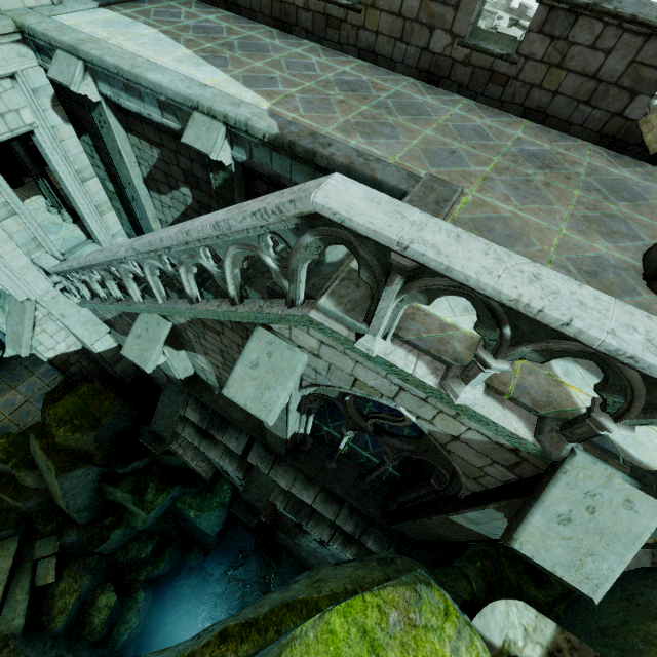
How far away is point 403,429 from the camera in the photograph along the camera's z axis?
9.12 meters

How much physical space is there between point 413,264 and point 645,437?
2.64 meters

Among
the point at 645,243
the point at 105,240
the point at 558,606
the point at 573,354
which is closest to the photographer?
the point at 573,354

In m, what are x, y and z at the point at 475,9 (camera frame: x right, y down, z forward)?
(2.54, -5.49, 5.66)

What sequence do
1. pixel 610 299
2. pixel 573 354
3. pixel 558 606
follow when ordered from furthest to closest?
1. pixel 558 606
2. pixel 573 354
3. pixel 610 299

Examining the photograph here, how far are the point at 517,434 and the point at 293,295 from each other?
238 centimetres

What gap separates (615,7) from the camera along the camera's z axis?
16.1ft

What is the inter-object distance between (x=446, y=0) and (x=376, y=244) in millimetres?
6424

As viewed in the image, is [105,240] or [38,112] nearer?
[38,112]

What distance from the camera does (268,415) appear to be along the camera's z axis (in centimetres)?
393

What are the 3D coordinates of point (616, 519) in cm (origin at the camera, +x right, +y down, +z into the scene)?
(224, 149, 255)

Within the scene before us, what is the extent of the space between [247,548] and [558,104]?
74.1 ft

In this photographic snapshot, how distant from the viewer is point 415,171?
4805 millimetres

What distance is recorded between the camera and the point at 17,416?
1437cm

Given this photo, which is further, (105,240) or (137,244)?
(105,240)

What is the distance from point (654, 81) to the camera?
5160mm

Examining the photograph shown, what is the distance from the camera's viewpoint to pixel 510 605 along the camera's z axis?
3.30 m

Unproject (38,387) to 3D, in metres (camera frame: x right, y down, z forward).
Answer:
(-13.36, 2.72, 15.13)

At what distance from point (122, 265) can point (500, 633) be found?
263 inches

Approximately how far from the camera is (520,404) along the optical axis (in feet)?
9.59

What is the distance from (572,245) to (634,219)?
4.91ft

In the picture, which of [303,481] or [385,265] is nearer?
[385,265]

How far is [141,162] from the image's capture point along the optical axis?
7684 mm
